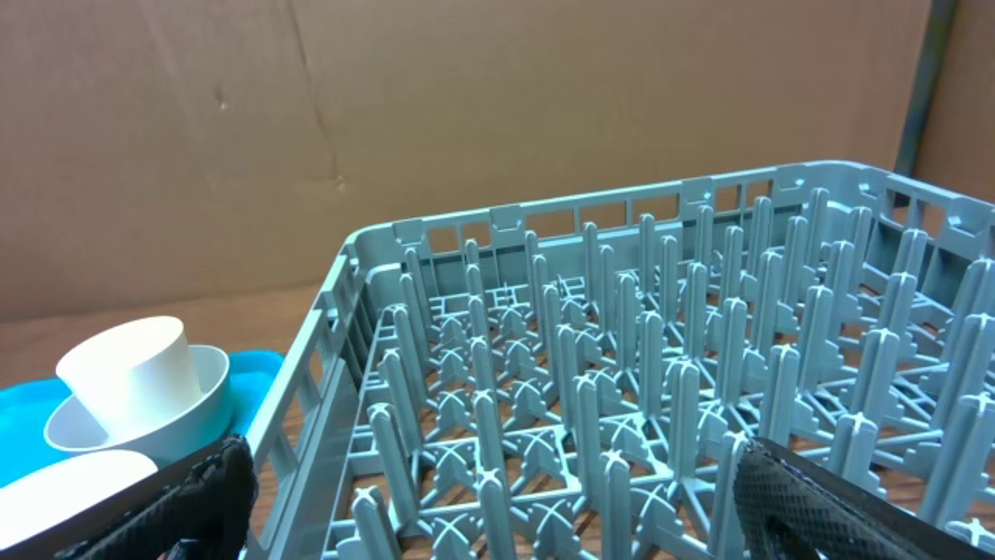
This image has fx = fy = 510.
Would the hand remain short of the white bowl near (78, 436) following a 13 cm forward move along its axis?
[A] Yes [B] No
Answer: A
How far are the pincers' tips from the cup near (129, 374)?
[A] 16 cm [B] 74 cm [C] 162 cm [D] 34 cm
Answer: D
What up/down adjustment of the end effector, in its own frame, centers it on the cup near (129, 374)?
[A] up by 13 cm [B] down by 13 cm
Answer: B
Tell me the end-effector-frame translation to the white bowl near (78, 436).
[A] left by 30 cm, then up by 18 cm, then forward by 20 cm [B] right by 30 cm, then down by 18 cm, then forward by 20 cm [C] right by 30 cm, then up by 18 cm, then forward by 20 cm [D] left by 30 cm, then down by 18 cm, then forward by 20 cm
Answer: D
